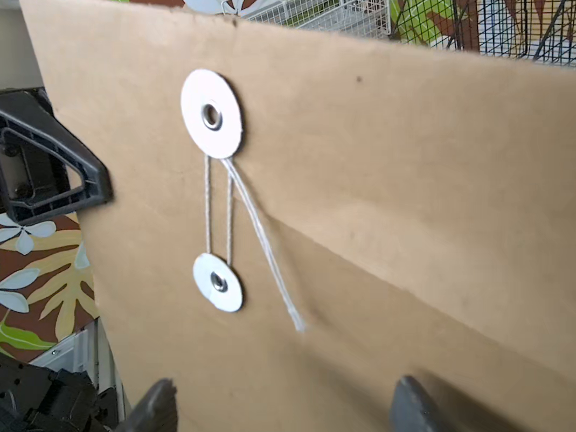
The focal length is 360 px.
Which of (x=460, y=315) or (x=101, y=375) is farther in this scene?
(x=101, y=375)

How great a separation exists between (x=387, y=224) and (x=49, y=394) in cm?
57.3

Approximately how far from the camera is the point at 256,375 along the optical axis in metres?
0.15

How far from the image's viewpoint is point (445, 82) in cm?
6.1

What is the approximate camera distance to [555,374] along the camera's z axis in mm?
77

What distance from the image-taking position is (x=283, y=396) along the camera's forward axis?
0.15 m

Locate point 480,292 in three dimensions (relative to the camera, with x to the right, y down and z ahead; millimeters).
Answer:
(40, 15, 78)

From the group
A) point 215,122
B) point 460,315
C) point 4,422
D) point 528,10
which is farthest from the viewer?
point 528,10

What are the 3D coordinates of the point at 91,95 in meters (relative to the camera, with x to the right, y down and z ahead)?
(-0.081, -0.046, 0.145)

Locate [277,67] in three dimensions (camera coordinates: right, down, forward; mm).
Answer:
(-3, -33, 84)

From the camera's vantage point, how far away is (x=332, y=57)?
0.07m

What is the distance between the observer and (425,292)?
87 mm

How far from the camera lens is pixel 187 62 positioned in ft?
0.34

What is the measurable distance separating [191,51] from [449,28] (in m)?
0.64

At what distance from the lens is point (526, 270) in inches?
2.73

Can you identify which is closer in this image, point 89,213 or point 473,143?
point 473,143

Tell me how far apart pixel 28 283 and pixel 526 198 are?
0.84 metres

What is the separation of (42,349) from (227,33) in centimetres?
88.9

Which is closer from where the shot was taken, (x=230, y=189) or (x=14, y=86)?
(x=230, y=189)

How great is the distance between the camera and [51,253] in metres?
0.69

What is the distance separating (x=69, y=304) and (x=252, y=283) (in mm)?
777

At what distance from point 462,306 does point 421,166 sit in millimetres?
32

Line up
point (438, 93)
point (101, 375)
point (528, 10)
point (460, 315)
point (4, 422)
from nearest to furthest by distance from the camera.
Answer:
point (438, 93), point (460, 315), point (4, 422), point (528, 10), point (101, 375)
